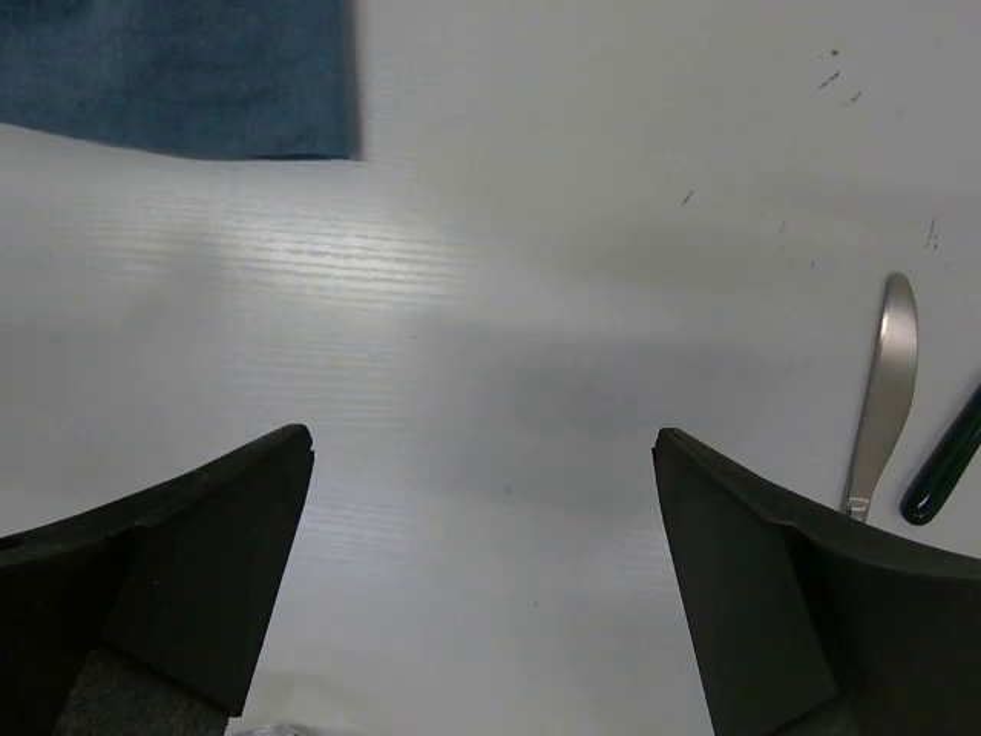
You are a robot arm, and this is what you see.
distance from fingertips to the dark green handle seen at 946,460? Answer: 26.2 cm.
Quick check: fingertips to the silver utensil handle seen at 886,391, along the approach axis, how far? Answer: 9.6 cm.
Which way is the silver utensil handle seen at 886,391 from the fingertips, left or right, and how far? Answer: Right by 19.0 cm.
